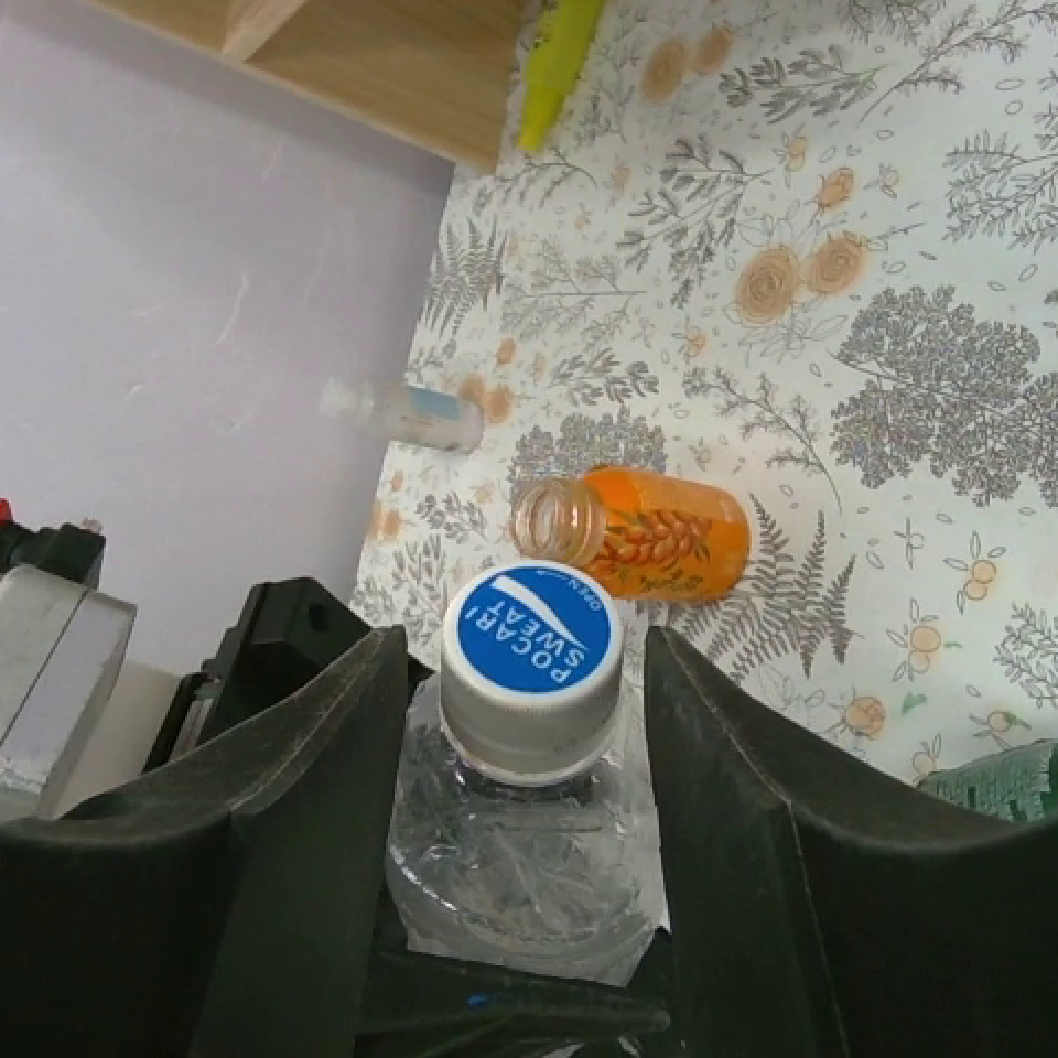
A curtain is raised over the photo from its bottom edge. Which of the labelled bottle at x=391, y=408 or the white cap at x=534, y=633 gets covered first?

the white cap

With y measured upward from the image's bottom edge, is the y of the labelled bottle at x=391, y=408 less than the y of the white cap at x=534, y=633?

no

